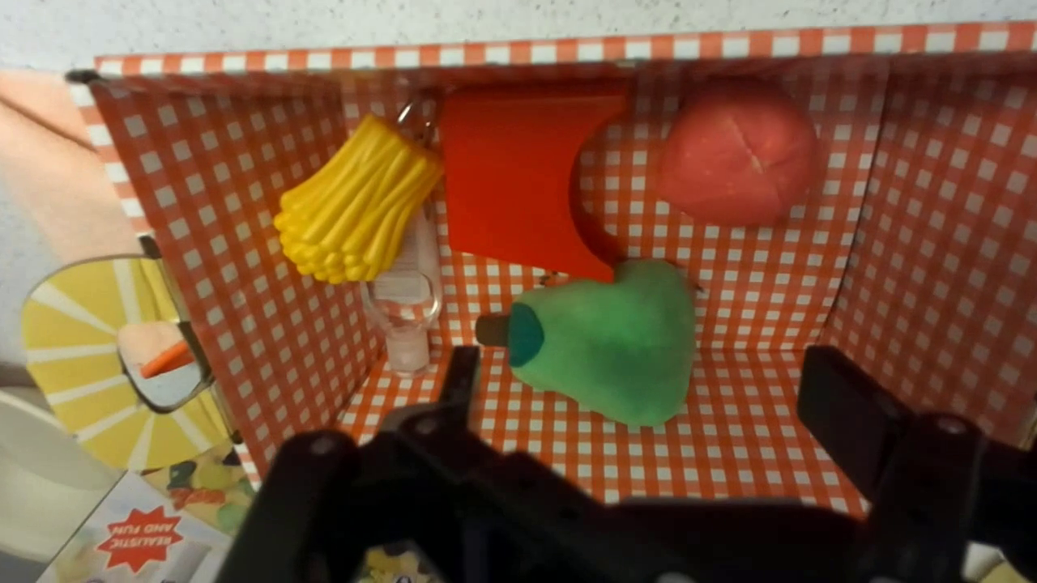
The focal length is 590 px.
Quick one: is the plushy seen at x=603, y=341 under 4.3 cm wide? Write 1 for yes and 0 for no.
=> 0
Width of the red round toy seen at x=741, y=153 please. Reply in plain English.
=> I'd put it at 4.6 cm.
